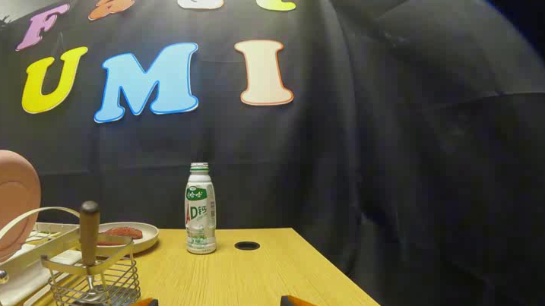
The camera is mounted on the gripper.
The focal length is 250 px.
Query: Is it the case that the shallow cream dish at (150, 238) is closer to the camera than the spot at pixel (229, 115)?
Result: yep
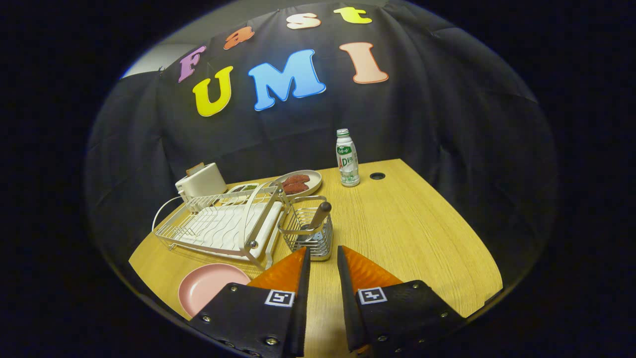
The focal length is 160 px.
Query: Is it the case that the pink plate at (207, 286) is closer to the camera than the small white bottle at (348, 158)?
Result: yep
